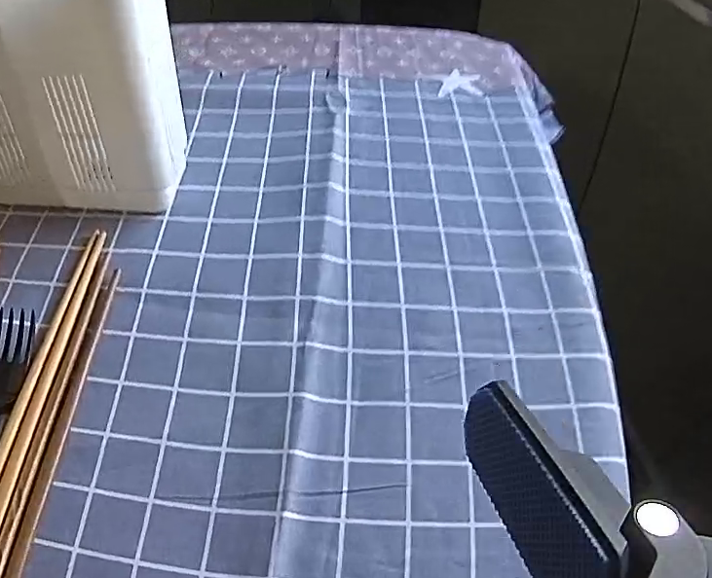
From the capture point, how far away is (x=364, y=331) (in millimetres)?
284

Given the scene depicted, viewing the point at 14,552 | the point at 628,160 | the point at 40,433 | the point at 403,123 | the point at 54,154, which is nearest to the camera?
the point at 14,552

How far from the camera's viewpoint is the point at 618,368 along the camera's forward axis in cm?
95.1

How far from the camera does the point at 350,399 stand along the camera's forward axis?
0.855ft

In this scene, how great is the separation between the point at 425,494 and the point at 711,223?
2.116 ft

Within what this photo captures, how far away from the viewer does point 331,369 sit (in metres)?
0.269

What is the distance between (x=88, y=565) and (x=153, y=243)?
177 mm

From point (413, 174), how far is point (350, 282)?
9.5cm

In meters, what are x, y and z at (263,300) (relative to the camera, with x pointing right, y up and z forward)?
(-0.045, -0.006, 0.292)

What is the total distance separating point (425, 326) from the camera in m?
0.288

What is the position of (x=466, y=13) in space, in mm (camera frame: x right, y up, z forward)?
(249, 550, 1129)

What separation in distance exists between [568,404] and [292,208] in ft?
0.598

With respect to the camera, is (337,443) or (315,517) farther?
(337,443)

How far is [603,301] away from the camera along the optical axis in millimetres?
964

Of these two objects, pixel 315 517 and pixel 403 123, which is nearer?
pixel 315 517

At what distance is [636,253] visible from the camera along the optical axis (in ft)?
2.797

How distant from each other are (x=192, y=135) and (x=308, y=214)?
11.1 centimetres

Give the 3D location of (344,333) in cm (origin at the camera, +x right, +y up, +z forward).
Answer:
(-0.5, -2.1, 28.3)

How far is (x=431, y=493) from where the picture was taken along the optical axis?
0.234m

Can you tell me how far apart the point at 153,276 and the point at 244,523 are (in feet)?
0.462

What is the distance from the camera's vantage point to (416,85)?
0.429 m

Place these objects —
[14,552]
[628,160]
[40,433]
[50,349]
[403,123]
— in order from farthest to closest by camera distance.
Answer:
[628,160]
[403,123]
[50,349]
[40,433]
[14,552]
